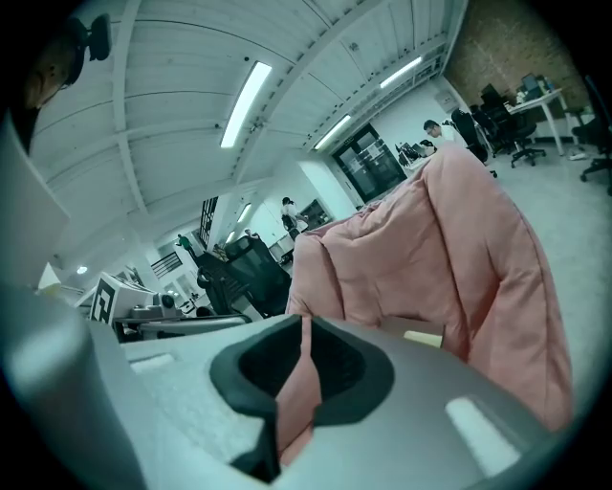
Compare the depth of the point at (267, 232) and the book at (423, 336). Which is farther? the point at (267, 232)
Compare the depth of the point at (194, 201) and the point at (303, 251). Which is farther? the point at (194, 201)
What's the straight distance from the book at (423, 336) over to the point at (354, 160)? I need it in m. 5.77 m
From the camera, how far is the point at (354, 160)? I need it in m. 4.71 m
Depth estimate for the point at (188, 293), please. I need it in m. 4.56 m
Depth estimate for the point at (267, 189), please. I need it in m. 4.24 m
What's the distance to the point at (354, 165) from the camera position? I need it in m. 4.80 m
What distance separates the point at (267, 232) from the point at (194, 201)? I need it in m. 2.74 m
